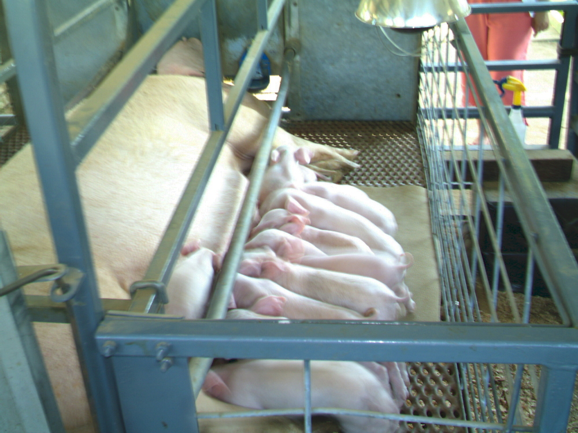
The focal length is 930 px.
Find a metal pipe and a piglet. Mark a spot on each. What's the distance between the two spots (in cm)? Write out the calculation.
Metal pipe: pixel (241, 226), depth: about 231.9 cm
Piglet: pixel (329, 286), depth: about 226.1 cm
Gap across the image: about 26.2 cm
Depth gap = 231.9 - 226.1 = 5.8 cm
Straight-line distance = sqrt(gap across the image^2 + depth gap^2) = sqrt(26.2^2 + 5.8^2) = 26.8 cm
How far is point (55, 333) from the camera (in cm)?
195.0
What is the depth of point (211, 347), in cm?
166.0
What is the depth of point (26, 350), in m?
1.668
